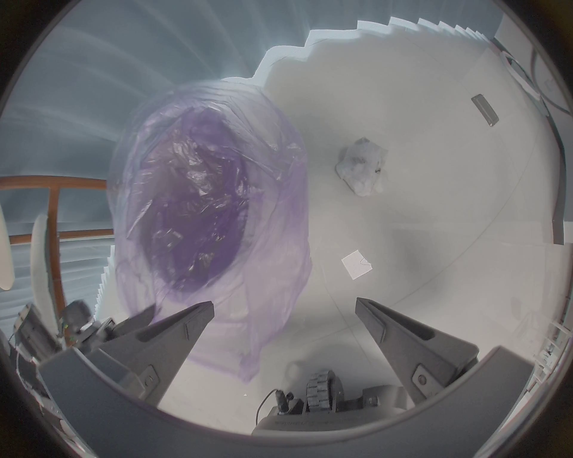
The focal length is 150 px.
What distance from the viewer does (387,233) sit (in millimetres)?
313

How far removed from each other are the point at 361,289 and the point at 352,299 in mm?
31

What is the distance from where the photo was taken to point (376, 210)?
1.048ft

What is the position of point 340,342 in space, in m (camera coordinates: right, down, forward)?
(0.146, 0.304, 0.344)

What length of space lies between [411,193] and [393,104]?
253mm

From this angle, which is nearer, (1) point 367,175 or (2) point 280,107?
(1) point 367,175

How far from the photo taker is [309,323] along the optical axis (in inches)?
14.39

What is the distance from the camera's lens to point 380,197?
0.316 meters

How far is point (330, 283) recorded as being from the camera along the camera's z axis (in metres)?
0.349

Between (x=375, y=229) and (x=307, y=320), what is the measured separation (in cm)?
28.1

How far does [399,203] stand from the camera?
0.304m

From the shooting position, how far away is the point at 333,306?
34.7 centimetres

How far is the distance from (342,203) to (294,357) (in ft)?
1.486

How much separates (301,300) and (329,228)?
0.191m

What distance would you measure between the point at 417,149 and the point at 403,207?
0.160 meters

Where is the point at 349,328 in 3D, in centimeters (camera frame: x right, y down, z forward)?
(16.1, 25.2, 33.7)

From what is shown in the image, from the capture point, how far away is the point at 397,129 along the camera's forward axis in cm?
29.7

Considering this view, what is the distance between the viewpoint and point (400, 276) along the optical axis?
305 millimetres

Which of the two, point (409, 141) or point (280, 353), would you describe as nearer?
point (409, 141)

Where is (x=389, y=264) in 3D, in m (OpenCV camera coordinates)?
(0.238, 0.081, 0.312)
